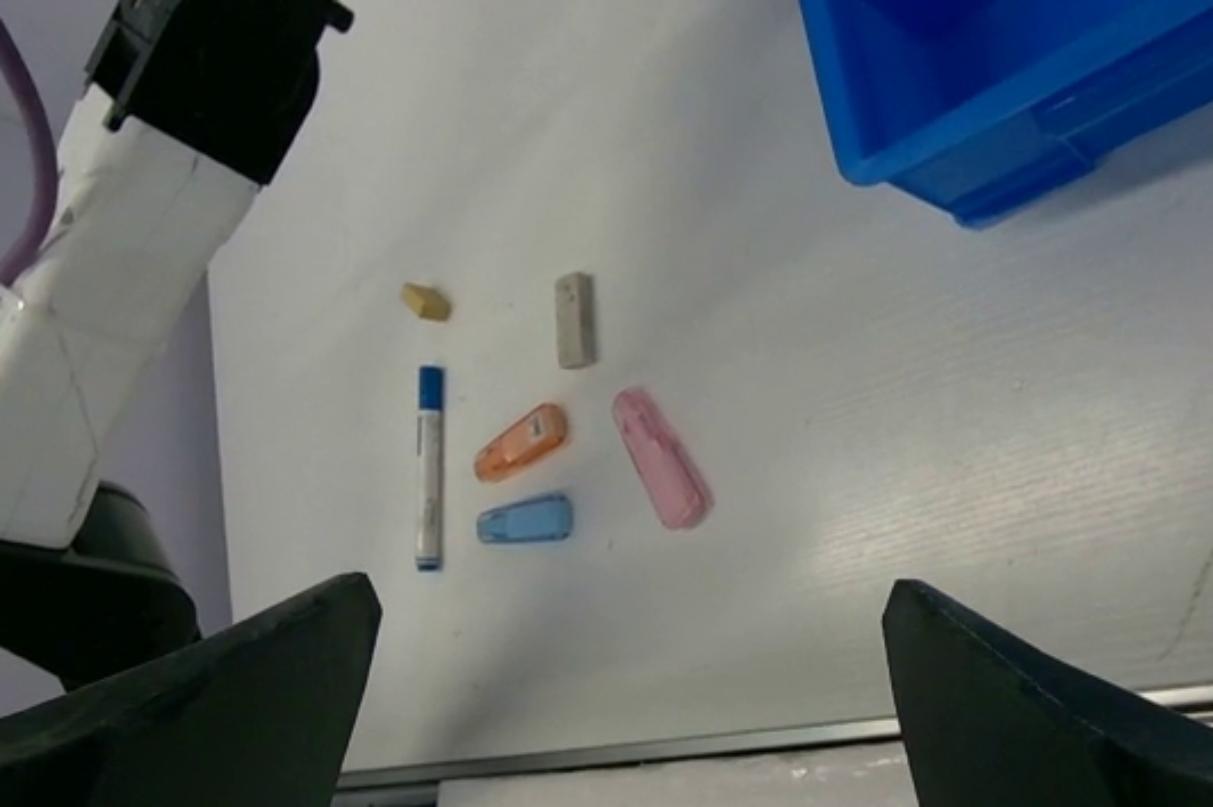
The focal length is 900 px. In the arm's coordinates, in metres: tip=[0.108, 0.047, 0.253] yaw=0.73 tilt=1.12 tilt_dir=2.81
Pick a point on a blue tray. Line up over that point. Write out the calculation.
Blue tray: at (910, 64)
Spot straight below the gripper: (1134, 558)
Offset right in the image ~ -0.067 m
Offset up in the image ~ 0.195 m
Image right, in the arm's axes = (cos(yaw), sin(yaw)) = (cos(0.73), sin(0.73)) = (0.745, 0.667)
Image up, in the arm's axes = (-sin(yaw), cos(yaw)) = (-0.667, 0.745)
Move = offset right * image right + offset up * image up = -0.067 * (0.745, 0.667) + 0.195 * (-0.667, 0.745) = (-0.180, 0.101) m
New position = tip + move = (0.108, 0.047) + (-0.180, 0.101) = (-0.072, 0.148) m
Distance to move = sqrt((-0.180)**2 + 0.101**2) = 0.206 m
Lined up already (within 0.02 m)? 0.206 >= 0.02, so no
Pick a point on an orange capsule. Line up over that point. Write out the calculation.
Orange capsule: at (541, 434)
Spot straight below the gripper: (1134, 558)
Offset right in the image ~ -0.319 m
Offset up in the image ~ 0.065 m
Image right, in the arm's axes = (cos(yaw), sin(yaw)) = (cos(0.73), sin(0.73)) = (0.745, 0.667)
Image up, in the arm's axes = (-sin(yaw), cos(yaw)) = (-0.667, 0.745)
Move = offset right * image right + offset up * image up = -0.319 * (0.745, 0.667) + 0.065 * (-0.667, 0.745) = (-0.281, -0.164) m
New position = tip + move = (0.108, 0.047) + (-0.281, -0.164) = (-0.173, -0.117) m
Distance to move = sqrt((-0.281)**2 + (-0.164)**2) = 0.325 m
Lined up already (within 0.02 m)? 0.325 >= 0.02, so no
